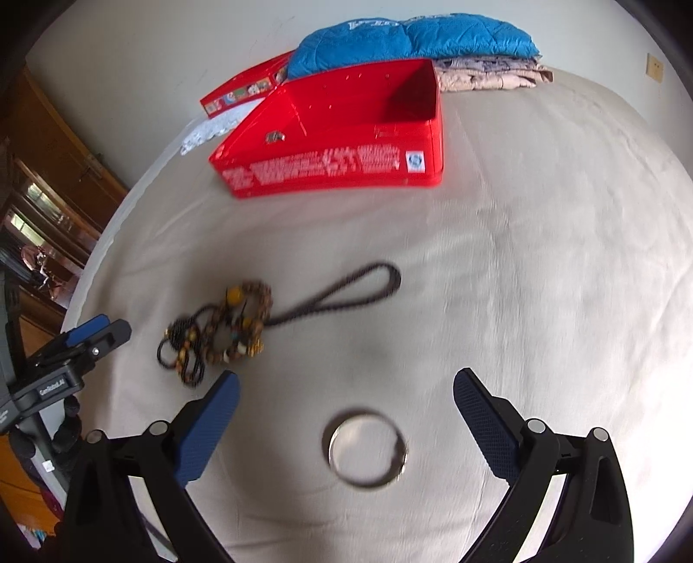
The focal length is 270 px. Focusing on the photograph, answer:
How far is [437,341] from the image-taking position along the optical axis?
15.9cm

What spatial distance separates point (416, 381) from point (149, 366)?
26.5cm

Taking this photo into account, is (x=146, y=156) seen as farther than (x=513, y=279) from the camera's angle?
Yes

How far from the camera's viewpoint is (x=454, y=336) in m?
0.156

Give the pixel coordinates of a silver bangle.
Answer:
(368, 451)

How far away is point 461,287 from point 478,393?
0.100m

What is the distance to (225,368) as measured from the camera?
0.193 meters

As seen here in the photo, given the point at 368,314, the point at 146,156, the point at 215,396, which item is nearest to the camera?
the point at 215,396

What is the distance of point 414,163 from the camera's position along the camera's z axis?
0.200 meters

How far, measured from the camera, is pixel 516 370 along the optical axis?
135 mm

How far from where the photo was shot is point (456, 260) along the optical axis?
17.9 cm

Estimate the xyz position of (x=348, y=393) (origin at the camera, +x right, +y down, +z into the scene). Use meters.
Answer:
(0.001, 0.062, 0.160)

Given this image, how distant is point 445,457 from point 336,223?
19.8cm

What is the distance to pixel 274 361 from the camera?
0.184m

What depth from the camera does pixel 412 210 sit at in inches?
8.30

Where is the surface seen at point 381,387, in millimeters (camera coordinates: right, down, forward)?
(22, 57, 156)

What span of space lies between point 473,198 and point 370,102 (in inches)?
10.57

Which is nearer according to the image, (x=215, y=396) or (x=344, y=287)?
(x=215, y=396)

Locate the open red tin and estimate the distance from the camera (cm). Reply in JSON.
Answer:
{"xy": [328, 169], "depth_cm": 22.9}
